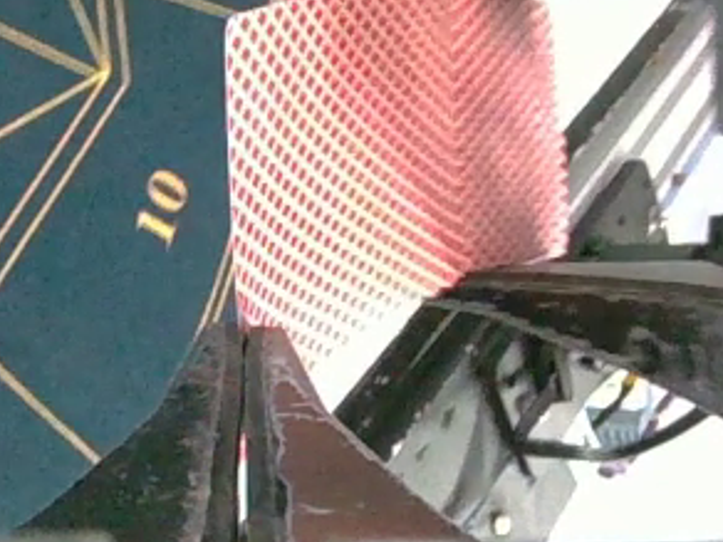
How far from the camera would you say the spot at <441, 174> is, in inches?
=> 8.5 in.
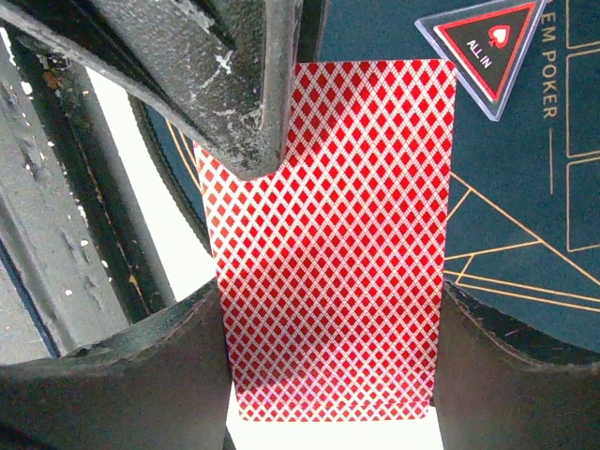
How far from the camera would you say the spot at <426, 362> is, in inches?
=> 2.5 in.
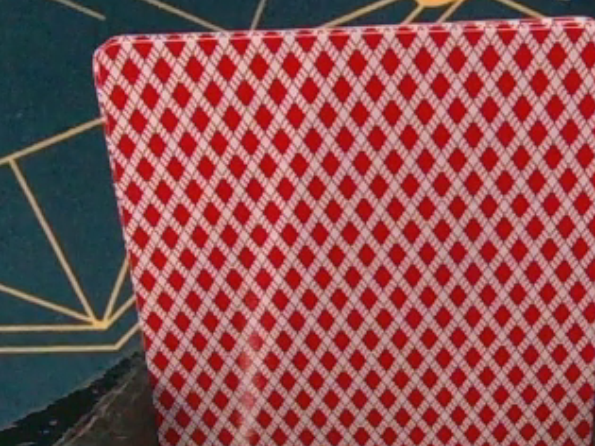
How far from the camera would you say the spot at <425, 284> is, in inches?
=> 4.2 in.
